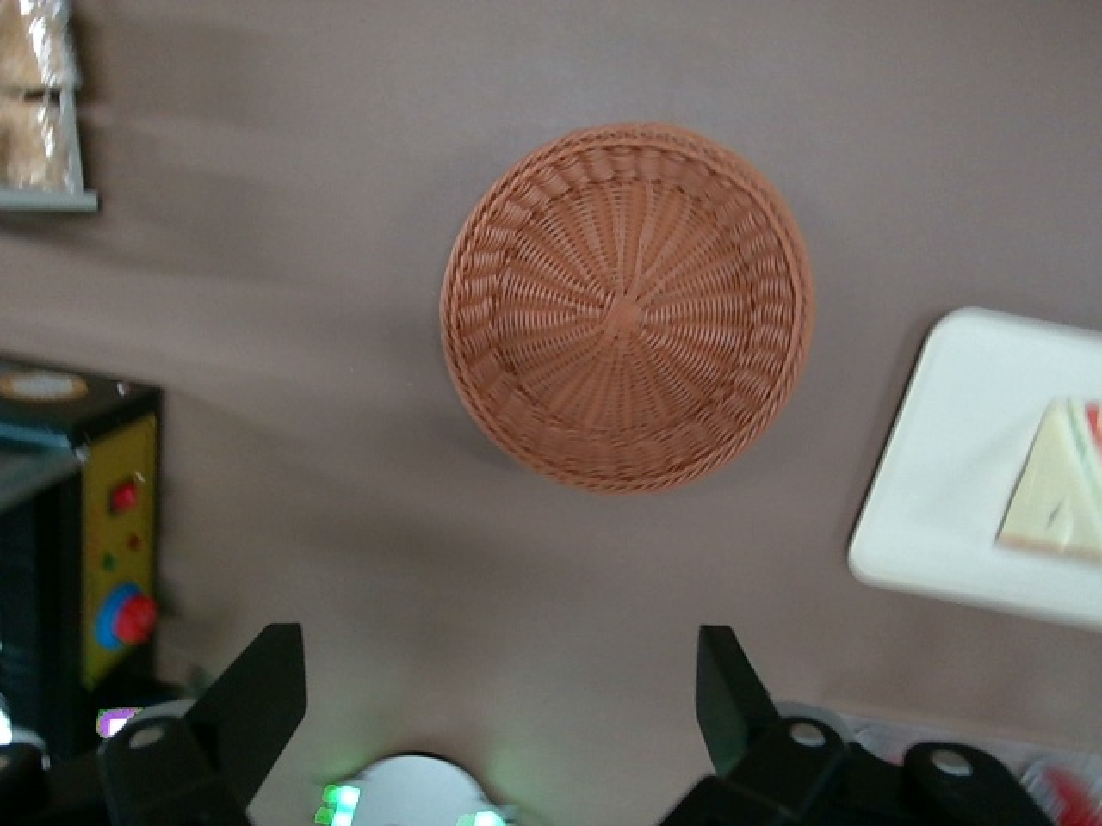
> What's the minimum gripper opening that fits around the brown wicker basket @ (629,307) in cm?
29.0
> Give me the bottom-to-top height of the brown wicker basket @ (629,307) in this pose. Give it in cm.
5.7
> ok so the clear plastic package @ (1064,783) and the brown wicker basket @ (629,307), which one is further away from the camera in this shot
clear plastic package
